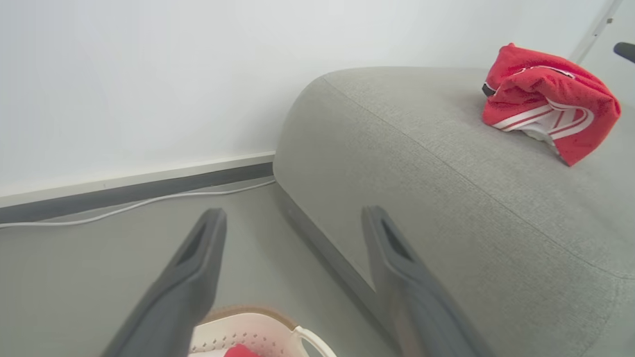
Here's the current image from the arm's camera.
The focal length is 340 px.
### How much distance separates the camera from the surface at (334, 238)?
approx. 23.0 in

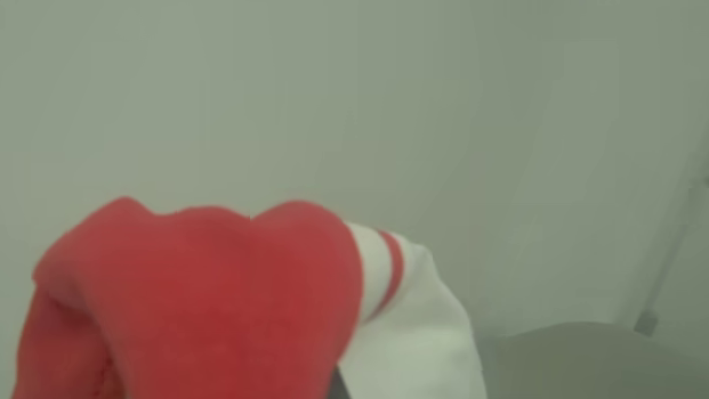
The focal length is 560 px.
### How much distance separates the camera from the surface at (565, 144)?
approx. 29.2 in

